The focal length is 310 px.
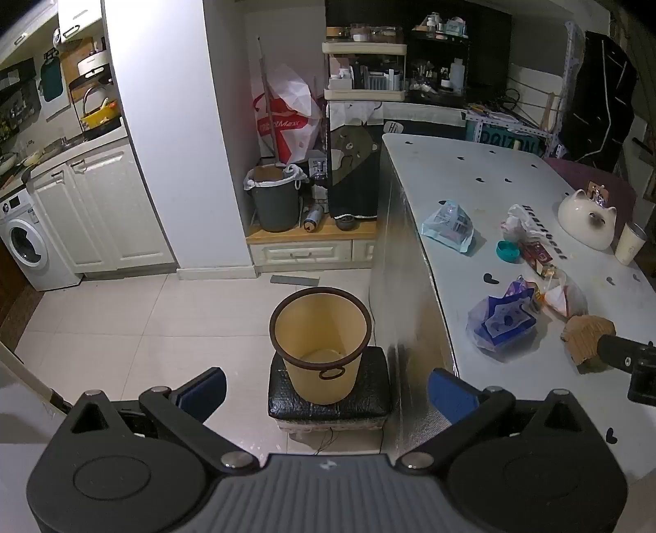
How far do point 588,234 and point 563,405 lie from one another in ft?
2.521

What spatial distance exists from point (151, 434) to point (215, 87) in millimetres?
1206

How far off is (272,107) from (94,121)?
0.853 meters

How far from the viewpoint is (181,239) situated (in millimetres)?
1408

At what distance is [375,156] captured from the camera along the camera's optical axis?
1.203 m

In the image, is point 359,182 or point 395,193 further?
point 359,182

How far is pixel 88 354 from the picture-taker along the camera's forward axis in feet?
4.139

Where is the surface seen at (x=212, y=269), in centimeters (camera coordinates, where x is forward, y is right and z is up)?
(154.1, -61.2, 16.2)

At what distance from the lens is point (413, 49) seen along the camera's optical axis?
90.0 centimetres

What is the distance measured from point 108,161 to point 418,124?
140.0cm

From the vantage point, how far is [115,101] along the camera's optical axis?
0.896 m

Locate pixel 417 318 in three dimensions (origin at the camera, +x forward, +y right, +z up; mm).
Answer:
(588, 175, -37)

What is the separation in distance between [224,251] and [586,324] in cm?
147.4

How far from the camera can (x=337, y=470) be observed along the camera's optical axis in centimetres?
5.6

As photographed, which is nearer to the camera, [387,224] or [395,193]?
[395,193]

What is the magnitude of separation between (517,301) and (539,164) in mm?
937

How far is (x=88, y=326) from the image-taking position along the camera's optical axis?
1.387 meters

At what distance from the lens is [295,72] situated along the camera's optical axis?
1.096m

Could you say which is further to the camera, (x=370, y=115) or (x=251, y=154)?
(x=251, y=154)

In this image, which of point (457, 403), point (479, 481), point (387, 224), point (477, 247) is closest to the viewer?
point (479, 481)

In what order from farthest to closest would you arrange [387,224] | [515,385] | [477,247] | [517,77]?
[517,77] → [387,224] → [477,247] → [515,385]

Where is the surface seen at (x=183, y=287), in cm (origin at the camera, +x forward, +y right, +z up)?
(155.9, -79.4, 6.9)

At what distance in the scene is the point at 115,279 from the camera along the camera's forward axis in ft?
5.364
